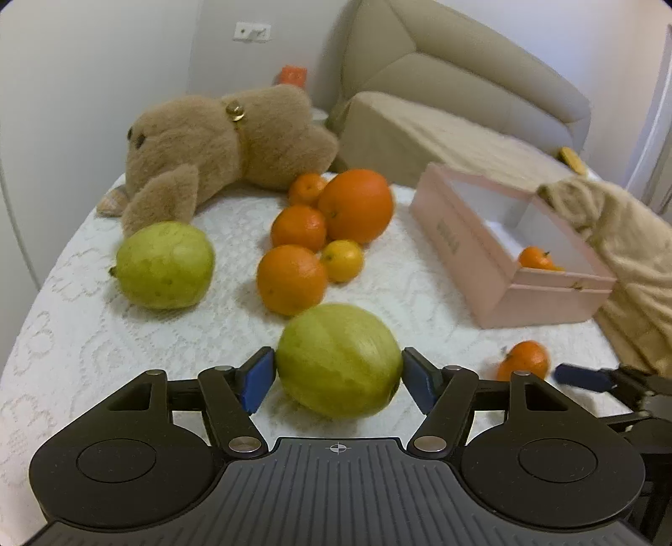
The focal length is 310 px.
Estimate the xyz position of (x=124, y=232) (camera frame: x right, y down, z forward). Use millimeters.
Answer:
(-160, -33, 196)

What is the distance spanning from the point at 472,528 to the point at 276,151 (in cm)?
31.3

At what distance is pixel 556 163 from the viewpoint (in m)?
1.398

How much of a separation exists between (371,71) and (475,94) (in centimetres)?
57.7

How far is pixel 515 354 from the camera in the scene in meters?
0.191

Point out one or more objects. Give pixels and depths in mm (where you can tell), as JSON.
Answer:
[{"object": "pink box", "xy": [462, 248], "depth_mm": 281}, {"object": "green guava", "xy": [338, 361], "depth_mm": 119}, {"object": "white lace tablecloth", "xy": [76, 336]}, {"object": "loose tangerine", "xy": [527, 359], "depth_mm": 183}, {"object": "small yellow citrus", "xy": [342, 261], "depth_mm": 241}, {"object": "beige blanket", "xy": [622, 252]}]

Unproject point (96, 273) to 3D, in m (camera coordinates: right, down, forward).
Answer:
(-0.189, -0.003, 0.195)

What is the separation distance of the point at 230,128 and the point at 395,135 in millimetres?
760

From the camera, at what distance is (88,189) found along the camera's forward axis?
543mm

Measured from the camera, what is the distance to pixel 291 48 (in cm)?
122.1

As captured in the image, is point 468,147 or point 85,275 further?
point 468,147

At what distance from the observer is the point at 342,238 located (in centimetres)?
27.2

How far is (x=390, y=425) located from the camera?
0.556ft

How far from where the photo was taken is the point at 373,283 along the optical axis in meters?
0.264

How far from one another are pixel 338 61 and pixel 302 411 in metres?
1.621

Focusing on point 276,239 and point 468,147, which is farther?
point 468,147

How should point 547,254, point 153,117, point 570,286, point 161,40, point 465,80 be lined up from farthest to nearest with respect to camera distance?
point 465,80
point 161,40
point 547,254
point 570,286
point 153,117

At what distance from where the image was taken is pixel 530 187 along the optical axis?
574mm
